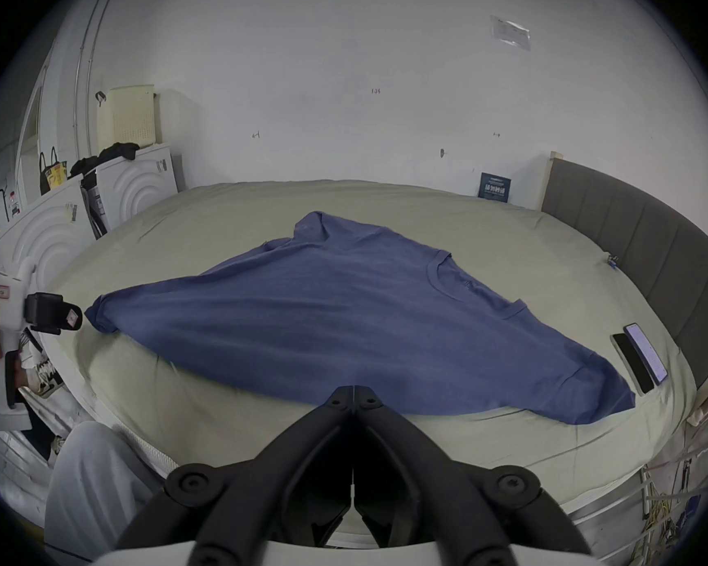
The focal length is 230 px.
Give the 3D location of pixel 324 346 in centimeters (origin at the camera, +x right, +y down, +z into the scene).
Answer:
(-3.3, 7.2, 25.6)

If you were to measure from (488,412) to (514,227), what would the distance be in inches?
25.25

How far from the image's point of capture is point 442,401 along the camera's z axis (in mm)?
205

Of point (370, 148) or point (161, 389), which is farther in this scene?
point (370, 148)

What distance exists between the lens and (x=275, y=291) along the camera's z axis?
1.066 ft

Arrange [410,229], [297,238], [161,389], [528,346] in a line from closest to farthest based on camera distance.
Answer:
[161,389], [528,346], [297,238], [410,229]

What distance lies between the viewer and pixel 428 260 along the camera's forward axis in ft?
1.300

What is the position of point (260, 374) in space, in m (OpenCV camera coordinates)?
(-0.101, 0.097, 0.224)

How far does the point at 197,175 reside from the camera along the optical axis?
4.061 feet

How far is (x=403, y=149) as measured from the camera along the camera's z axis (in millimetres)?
979

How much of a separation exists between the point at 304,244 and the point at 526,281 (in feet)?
1.441

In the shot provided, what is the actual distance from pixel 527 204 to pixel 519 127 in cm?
40.4

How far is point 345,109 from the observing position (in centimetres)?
91.2

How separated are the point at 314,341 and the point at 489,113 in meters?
1.198

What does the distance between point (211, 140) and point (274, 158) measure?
479mm

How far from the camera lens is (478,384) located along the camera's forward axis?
0.216m

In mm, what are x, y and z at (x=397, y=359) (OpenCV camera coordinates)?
(48, 84, 243)

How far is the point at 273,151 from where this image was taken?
1.092 metres

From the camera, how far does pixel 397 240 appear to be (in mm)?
442

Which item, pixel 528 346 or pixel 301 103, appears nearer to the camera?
pixel 528 346

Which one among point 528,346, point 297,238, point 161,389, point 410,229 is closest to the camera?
point 161,389

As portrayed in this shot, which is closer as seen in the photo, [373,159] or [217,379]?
[217,379]

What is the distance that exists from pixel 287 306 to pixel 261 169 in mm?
1181
